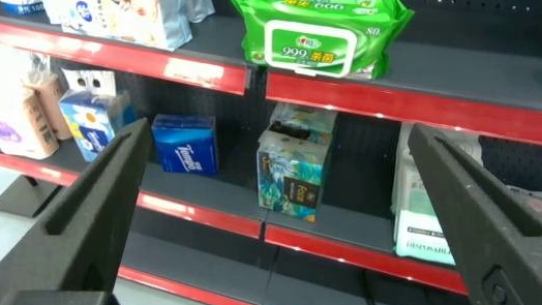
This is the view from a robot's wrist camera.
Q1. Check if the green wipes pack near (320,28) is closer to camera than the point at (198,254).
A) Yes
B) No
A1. A

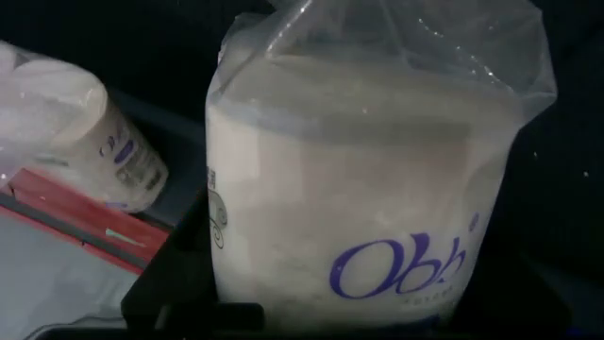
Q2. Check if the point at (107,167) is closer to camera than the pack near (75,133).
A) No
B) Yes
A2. A

